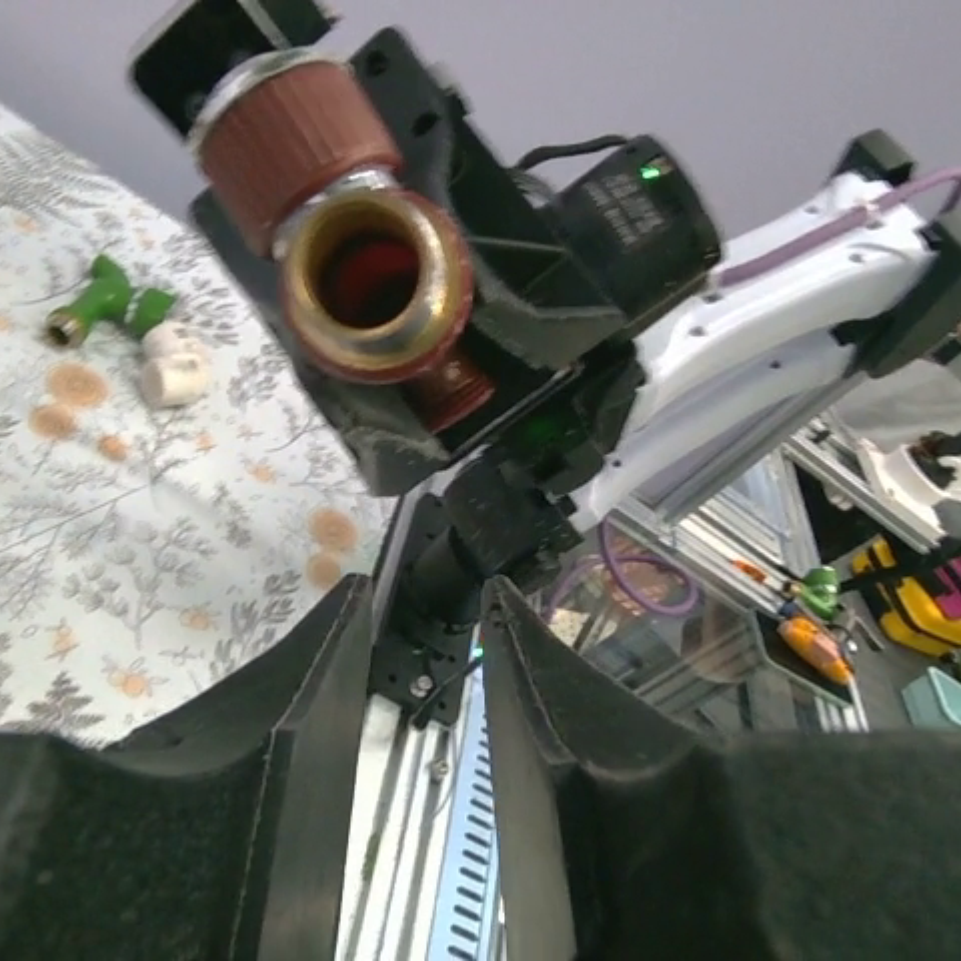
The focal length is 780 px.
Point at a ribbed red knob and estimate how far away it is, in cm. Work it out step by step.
Location: (305, 129)
Edges: (219, 199), (368, 98)
Size in pixels = √((368 - 219)² + (199 - 98)²) = 180 px
Physical size ≈ 3.6 cm
Distance = focal length · physical size / size in pixels = 780 · 3.6 / 180 = 15.6 cm
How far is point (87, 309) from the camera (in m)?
0.543
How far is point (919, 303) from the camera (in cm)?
40.5
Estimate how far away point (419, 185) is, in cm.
16.4
